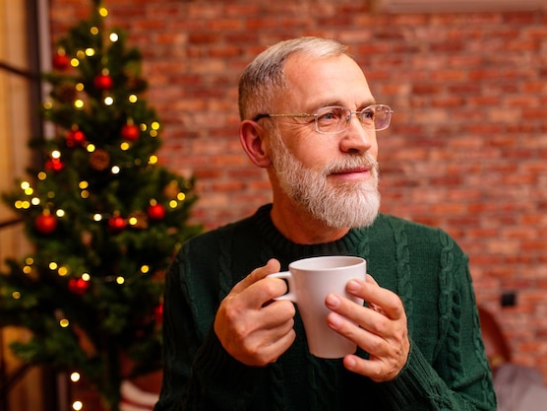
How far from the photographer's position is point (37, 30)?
3.11 meters

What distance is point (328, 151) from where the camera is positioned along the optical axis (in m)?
1.08

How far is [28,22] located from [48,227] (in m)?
1.57

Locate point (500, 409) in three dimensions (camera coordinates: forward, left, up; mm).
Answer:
(2498, -1046, -940)

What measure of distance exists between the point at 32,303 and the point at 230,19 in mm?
1916

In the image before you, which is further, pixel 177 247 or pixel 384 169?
pixel 384 169

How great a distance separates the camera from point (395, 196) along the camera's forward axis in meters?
3.25

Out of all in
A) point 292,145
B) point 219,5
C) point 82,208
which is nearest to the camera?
point 292,145

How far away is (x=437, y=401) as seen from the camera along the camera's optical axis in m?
0.91

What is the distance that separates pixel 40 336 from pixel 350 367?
1.85 m

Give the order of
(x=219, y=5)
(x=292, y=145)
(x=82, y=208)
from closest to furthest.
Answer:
(x=292, y=145), (x=82, y=208), (x=219, y=5)

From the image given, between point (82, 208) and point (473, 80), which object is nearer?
point (82, 208)

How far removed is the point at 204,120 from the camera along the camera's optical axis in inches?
125

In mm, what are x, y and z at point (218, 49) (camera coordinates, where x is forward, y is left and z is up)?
(3128, 319, 909)

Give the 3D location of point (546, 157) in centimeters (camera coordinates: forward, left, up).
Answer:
(323, -162, 29)

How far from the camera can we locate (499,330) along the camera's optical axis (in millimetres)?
3176

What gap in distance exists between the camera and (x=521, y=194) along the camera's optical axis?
128 inches

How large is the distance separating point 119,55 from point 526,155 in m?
2.38

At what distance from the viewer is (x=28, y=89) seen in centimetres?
312

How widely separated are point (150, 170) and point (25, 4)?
4.99ft

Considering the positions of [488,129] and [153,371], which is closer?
[153,371]

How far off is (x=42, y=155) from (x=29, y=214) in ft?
3.44

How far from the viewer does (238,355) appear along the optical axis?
0.85 metres
